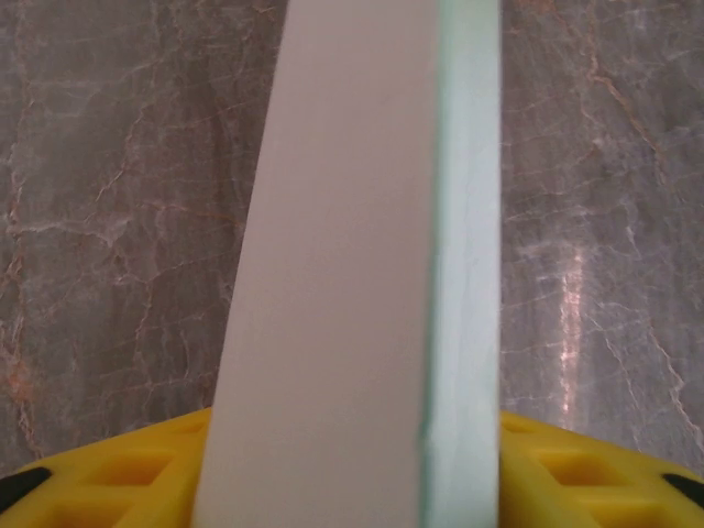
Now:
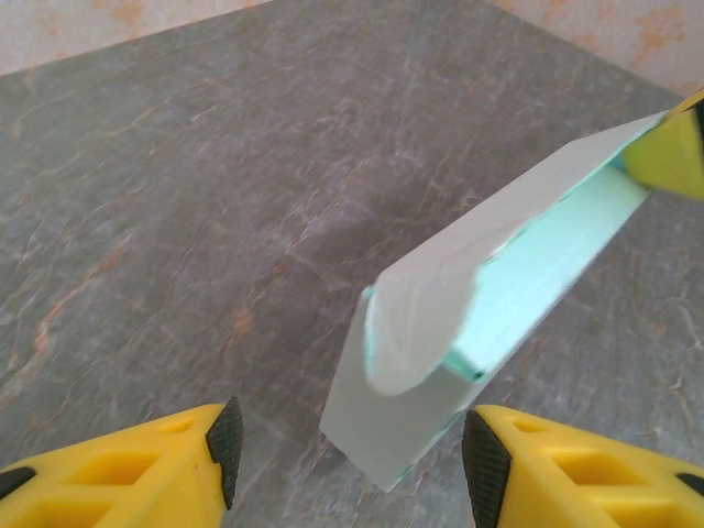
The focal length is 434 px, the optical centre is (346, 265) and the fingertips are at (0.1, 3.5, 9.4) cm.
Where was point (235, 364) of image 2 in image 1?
[53, 442]
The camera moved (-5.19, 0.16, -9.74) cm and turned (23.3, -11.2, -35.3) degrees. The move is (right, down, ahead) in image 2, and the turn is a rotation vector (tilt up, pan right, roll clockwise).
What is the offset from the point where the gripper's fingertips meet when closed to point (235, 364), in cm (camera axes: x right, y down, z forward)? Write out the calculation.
In image 1: (53, 442)
Lens distortion: small
Without the rotation = (53, 442) rotated by (-23.3, 11.2, 35.3) degrees = (23, 432)
Disparity in x = 23 − 235 = -212 px
Pixels from centre = 23 − 346 = -323 px
Depth = (focal length × move right − pixels from centre × move ahead) ÷ disparity = (434 × (-5.19) − (-323) × (-9.74)) ÷ (-212) = (-2252.46 − 3146.02) ÷ (-212) = -5398.48 ÷ (-212) = 25.5 cm
Right of the camera = (x − centre x) × depth ÷ focal length = (235 − 346) × 25.5 ÷ 434 = -6.5 cm
Down from the camera = (y − centre y) × depth ÷ focal length = (364 − 265) × 25.5 ÷ 434 = 5.8 cm
Offset = (right, down, depth) − fingertips = (-6.5, 5.8, 25.5) − (0.1, 3.5, 9.4) = (-6.6, 2.3, 16.1) cm
Would closing now pinch that exact spot? no
